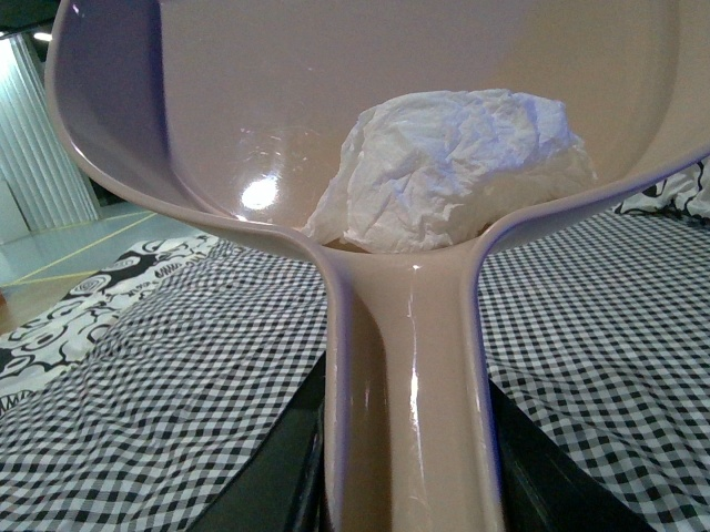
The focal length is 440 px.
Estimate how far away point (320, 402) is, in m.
0.078
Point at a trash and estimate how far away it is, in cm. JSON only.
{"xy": [455, 172], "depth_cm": 11.3}
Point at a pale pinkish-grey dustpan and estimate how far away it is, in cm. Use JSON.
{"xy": [221, 99], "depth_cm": 19.2}
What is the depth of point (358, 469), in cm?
7.4
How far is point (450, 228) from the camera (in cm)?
11.0
